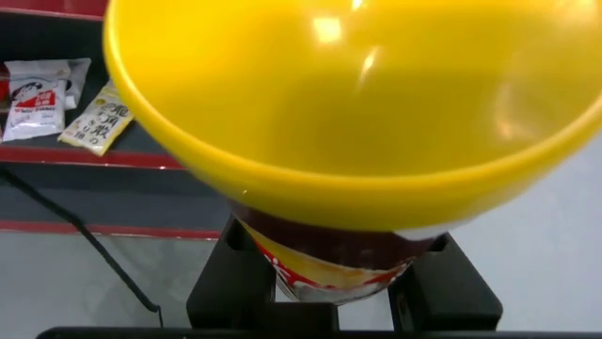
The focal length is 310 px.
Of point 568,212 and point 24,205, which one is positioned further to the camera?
point 568,212

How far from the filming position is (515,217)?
1.299 m

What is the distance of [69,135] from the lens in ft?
2.541

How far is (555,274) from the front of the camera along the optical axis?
1214mm

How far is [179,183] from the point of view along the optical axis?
3.943ft

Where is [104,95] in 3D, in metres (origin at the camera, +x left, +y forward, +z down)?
(0.537, 0.850, -0.208)

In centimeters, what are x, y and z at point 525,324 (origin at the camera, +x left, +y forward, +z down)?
(-82.3, 114.7, 55.9)

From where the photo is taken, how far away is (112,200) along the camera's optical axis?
1153mm

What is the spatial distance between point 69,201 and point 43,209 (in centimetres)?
8.2

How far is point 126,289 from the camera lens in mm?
1096

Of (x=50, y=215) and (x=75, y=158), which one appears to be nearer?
(x=75, y=158)

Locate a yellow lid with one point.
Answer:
[357, 104]

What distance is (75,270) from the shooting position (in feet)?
3.649

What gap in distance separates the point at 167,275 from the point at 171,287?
4.6 cm

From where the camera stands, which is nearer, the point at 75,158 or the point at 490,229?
the point at 75,158

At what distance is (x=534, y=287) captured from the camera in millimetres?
1214

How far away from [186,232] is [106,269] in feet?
1.043

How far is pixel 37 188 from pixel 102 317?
1.767 feet
